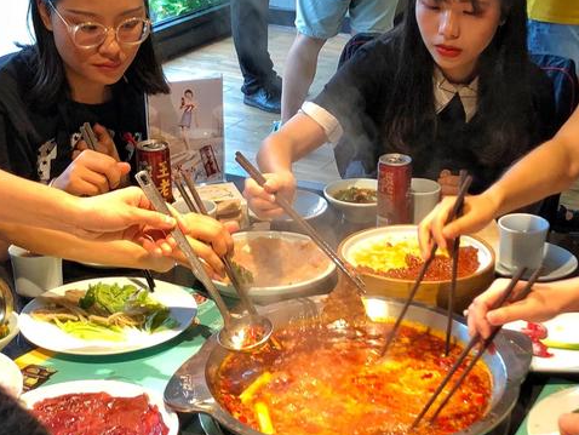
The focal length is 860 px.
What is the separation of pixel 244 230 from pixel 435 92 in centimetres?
82

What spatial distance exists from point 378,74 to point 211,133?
0.60 m

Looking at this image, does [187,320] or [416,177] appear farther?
[416,177]

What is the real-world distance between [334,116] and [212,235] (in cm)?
99

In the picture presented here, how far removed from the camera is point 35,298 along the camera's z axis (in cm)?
182

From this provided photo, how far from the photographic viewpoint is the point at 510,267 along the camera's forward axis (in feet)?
6.45

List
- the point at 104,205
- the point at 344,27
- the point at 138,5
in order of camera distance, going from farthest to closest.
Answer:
the point at 344,27 > the point at 138,5 > the point at 104,205

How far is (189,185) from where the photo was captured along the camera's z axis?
1.96m

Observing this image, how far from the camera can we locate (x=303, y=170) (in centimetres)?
487

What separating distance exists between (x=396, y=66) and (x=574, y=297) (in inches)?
50.4

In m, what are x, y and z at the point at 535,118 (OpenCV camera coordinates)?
(0.75, -0.30, 2.65)

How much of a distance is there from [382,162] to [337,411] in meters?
0.76

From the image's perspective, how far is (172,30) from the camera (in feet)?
23.3

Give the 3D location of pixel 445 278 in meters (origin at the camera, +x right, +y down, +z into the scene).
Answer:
(0.33, 0.13, 1.81)

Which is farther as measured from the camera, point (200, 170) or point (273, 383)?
point (200, 170)

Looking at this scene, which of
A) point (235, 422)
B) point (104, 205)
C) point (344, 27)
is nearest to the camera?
point (235, 422)

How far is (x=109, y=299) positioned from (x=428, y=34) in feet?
3.96

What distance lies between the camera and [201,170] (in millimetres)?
2456

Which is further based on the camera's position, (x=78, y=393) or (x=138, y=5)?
(x=138, y=5)

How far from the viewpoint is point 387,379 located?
1611mm

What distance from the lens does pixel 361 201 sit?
2.32m

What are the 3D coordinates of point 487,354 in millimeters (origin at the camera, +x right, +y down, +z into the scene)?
(362, 251, 1586)

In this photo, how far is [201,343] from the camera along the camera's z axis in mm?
1739
